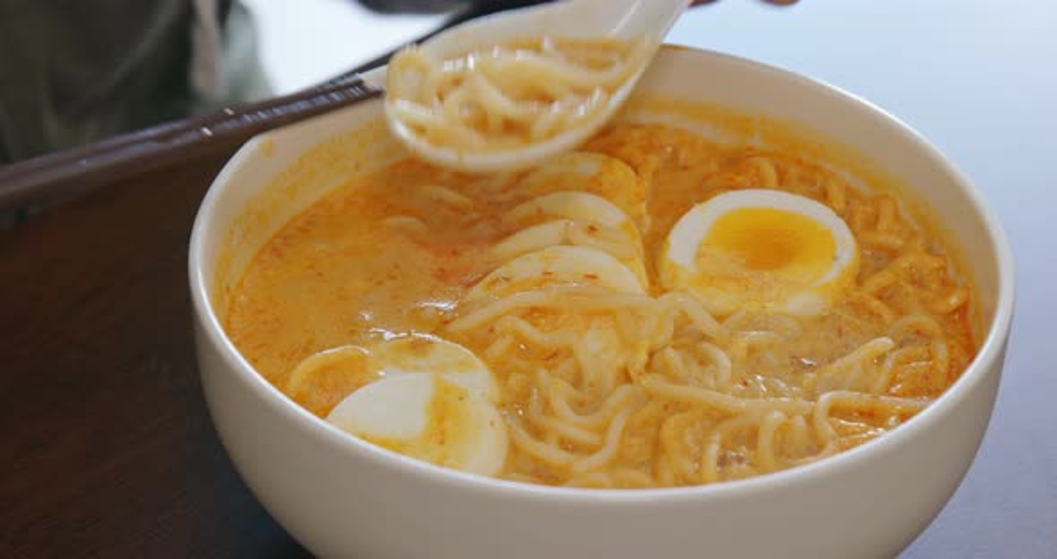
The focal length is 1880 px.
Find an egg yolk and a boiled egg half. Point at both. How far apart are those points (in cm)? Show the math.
Egg yolk: pixel (773, 242), depth ≈ 46.0 cm
Boiled egg half: pixel (409, 400), depth ≈ 38.2 cm
Difference in the image plane ≈ 9.1 cm
Depth difference = 46.0 - 38.2 = 7.8 cm
Total distance = √(difference in the image plane² + depth difference²) = √(9.1² + 7.8²) = 12.0 cm
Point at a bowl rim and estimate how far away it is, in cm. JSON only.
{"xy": [626, 497], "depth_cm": 32.8}
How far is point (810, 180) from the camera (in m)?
0.48
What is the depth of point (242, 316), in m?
0.43
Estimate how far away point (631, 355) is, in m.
0.42
